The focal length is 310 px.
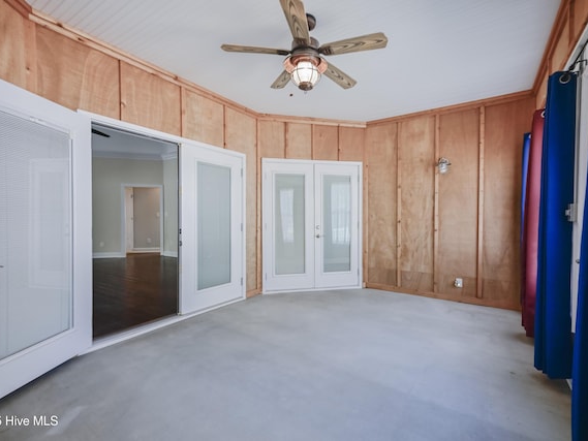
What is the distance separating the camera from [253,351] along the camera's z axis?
289 centimetres

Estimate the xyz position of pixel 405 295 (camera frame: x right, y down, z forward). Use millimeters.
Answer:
(1784, 1207, 4883)

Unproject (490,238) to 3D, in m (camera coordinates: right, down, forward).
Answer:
(2.80, 0.25, 4.35)

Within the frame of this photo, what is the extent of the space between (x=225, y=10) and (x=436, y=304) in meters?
4.39

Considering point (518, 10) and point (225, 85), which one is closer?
point (518, 10)

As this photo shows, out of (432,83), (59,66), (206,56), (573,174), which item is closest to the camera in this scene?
(573,174)

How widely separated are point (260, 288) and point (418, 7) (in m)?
4.11

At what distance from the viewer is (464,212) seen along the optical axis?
4.57 meters

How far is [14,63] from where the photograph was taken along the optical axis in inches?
93.1

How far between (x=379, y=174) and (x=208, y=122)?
293 centimetres

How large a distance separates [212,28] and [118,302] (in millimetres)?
3766

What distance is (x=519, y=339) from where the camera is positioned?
10.4ft

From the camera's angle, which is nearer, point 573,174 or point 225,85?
point 573,174

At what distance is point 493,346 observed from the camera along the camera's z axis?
3.00 metres

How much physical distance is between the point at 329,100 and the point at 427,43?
1.66 metres

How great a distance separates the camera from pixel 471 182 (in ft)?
14.8

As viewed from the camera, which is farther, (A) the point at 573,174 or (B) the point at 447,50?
(B) the point at 447,50

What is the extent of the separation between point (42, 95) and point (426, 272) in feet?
17.0

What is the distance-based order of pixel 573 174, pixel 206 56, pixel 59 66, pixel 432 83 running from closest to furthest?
pixel 573 174, pixel 59 66, pixel 206 56, pixel 432 83

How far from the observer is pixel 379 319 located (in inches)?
149

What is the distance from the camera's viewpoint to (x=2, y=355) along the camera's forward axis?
2.09 meters

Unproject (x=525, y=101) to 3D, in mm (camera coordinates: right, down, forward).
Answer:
(3081, -1580, 4065)

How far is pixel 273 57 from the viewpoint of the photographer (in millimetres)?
3146
